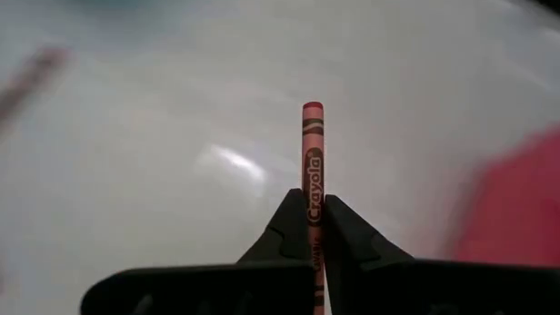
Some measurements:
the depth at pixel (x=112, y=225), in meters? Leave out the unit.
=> 0.195
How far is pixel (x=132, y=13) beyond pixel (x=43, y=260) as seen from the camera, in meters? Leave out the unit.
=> 0.072
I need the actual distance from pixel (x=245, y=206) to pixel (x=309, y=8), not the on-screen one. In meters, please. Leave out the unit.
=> 0.201
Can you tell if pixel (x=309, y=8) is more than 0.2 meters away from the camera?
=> yes
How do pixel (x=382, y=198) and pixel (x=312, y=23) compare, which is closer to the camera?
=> pixel (x=382, y=198)
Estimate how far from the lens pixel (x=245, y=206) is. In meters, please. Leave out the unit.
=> 0.208
